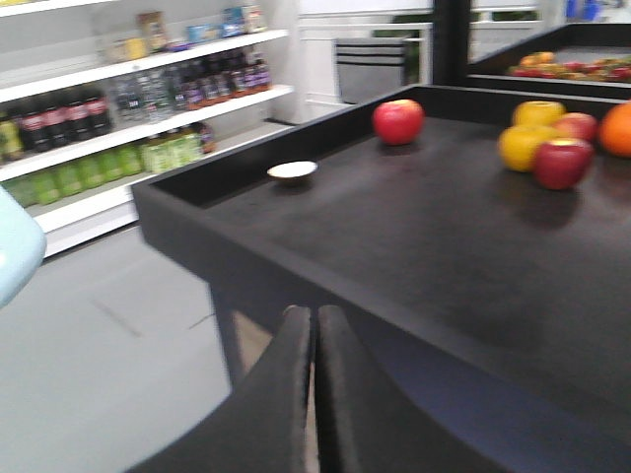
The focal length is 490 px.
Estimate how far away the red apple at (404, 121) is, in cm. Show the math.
Actual size ≈ 9.8 cm
Opposite edges: (374, 126), (423, 118)
Size in pixels = √((423 - 374)² + (126 - 118)²) = 50 px
Distance = focal length × actual size / size in pixels = 490 × 9.8 / 50 = 96.0 cm
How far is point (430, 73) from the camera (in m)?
1.175
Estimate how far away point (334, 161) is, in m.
0.972
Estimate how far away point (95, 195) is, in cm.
248.2
